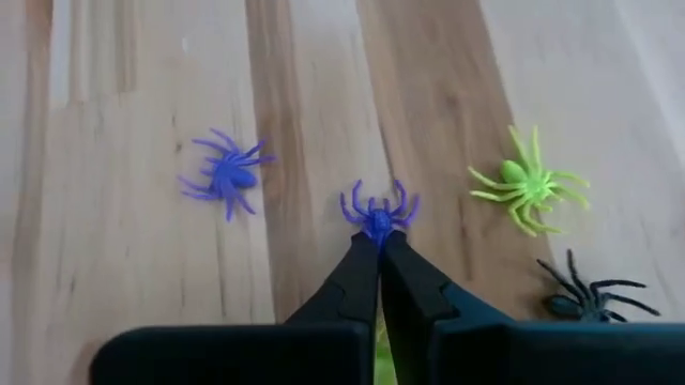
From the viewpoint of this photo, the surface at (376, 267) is 0.082 m away.
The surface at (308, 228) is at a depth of 0.106 m.
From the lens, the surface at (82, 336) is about 0.110 m away.
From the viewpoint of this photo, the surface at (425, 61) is 0.109 m away.
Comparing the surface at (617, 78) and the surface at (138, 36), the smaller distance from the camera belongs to the surface at (617, 78).
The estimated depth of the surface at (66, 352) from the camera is 0.110 m.
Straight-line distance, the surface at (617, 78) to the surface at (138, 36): 0.159 m.
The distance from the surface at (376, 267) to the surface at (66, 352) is 0.106 m.
